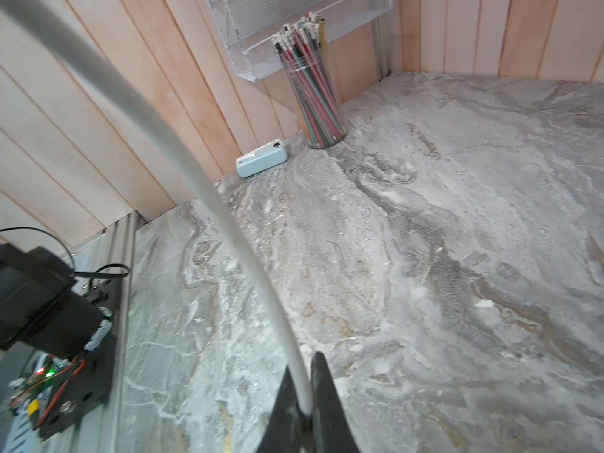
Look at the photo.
<question>Which is closest to the camera between point (x=248, y=361) and point (x=589, y=340)?</question>
<answer>Point (x=589, y=340) is closest.</answer>
<question>Which lies at the greater depth: point (x=17, y=136) or point (x=584, y=14)?</question>
<answer>Looks like point (x=17, y=136).</answer>
<question>Point (x=117, y=292) or point (x=53, y=136), which one's closer?</question>
<answer>Looks like point (x=117, y=292).</answer>
<question>Has point (x=482, y=392) got more than 0.098 meters of space between it and the camera?</question>
<answer>yes</answer>
<question>Measure point (x=53, y=136) to point (x=17, y=136), straight line.</question>
<answer>~0.049 meters</answer>
<question>Roughly how far is point (x=482, y=392) from point (x=248, y=361) in the actual scene?</question>
<answer>Around 0.191 meters, point to point.</answer>
